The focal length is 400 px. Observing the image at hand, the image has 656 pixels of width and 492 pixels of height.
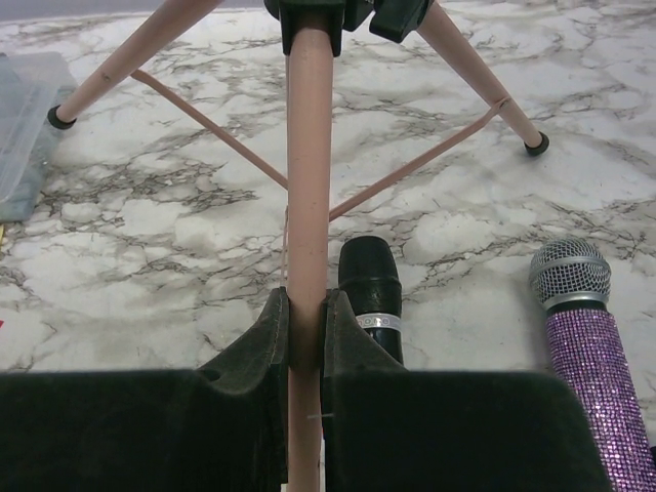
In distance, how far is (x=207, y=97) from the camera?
44.7cm

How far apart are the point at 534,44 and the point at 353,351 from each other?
0.524 m

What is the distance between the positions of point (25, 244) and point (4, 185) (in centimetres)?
5.3

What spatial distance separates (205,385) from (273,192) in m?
0.340

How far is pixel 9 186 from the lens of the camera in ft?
1.118

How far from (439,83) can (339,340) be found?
16.51 inches

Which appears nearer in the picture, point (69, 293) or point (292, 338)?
point (292, 338)

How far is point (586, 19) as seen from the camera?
1.623ft

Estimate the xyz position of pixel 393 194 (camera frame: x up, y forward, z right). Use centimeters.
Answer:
(4.9, 36.2, 5.6)

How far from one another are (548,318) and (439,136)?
20.7cm

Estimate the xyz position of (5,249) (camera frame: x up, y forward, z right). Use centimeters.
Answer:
(-0.1, 35.1, -28.8)

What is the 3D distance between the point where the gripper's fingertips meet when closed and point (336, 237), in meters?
0.194

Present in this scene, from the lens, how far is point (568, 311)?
0.843 ft

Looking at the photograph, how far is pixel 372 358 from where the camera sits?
0.083 metres

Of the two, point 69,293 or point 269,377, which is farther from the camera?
point 69,293

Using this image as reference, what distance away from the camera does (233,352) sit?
0.088 m

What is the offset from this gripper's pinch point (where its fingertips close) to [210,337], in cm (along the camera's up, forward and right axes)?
(-4.7, 15.0, -8.4)

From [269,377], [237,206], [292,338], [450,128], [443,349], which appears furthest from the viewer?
[450,128]

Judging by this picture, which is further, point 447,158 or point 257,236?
point 447,158

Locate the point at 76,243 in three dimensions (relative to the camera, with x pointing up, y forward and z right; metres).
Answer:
(0.005, 0.350, -0.224)

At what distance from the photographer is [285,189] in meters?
0.363

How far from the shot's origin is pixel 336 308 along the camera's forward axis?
0.121 meters

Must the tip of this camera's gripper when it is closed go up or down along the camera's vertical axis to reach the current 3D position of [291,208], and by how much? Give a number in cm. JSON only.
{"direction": "up", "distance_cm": 3.2}

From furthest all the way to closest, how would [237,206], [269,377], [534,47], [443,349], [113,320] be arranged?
[534,47], [237,206], [113,320], [443,349], [269,377]

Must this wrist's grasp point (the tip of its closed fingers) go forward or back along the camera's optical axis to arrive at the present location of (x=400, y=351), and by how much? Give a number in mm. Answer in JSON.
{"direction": "forward", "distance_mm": 110}

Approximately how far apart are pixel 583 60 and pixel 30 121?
0.590m

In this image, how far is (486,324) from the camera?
0.294m
